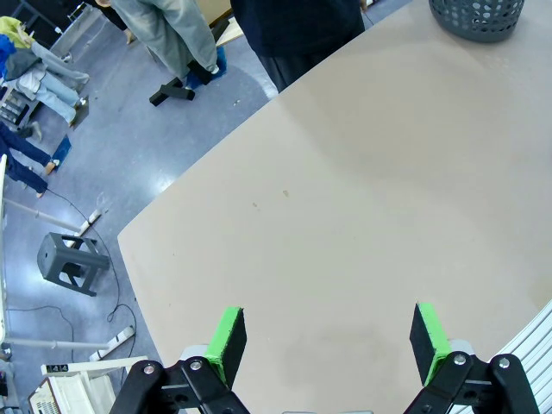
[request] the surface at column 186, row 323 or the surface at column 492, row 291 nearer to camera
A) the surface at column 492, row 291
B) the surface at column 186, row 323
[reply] A) the surface at column 492, row 291
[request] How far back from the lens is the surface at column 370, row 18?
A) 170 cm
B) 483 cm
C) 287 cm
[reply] A) 170 cm
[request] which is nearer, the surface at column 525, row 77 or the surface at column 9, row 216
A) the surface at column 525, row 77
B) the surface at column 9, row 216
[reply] A) the surface at column 525, row 77
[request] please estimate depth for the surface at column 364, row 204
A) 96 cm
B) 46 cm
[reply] B) 46 cm
